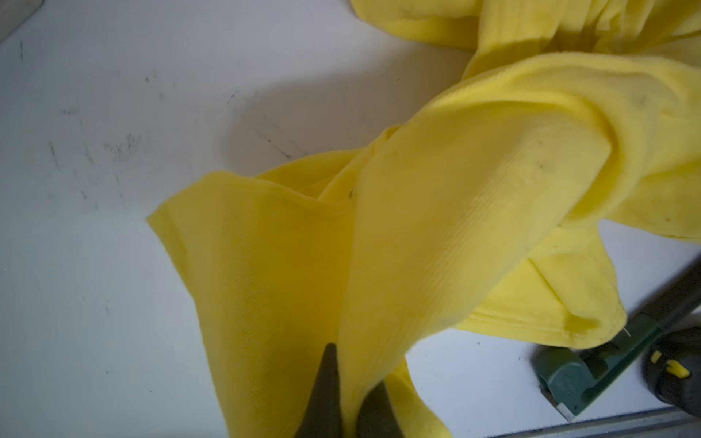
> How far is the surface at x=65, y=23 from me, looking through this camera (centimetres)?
16.8 cm.
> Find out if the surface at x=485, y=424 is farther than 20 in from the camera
No.
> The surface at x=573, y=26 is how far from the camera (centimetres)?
13.7 cm.
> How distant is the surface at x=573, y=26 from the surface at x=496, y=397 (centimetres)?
28.3 cm.
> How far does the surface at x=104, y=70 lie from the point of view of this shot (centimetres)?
17.3 cm.
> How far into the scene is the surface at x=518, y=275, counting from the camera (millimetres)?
215 mm.
